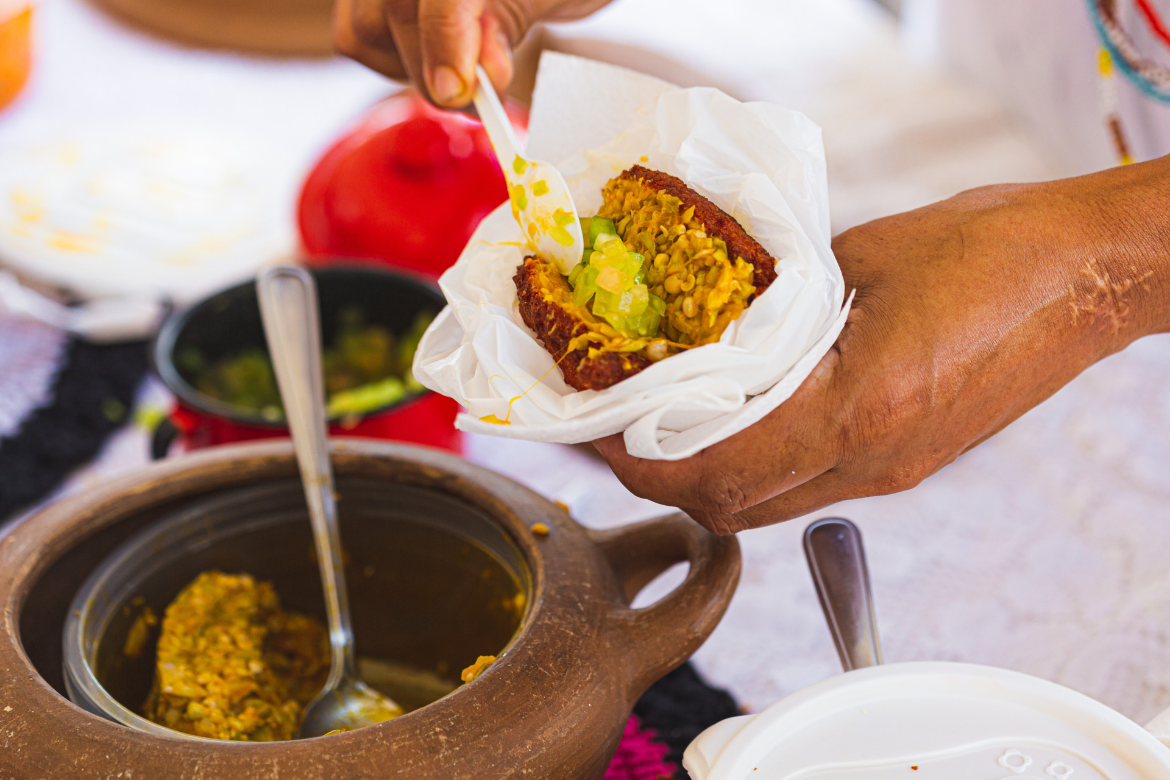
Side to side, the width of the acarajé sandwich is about 0.073 m.
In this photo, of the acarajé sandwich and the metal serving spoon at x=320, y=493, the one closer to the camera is the acarajé sandwich.
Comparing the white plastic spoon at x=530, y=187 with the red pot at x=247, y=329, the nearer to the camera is the white plastic spoon.
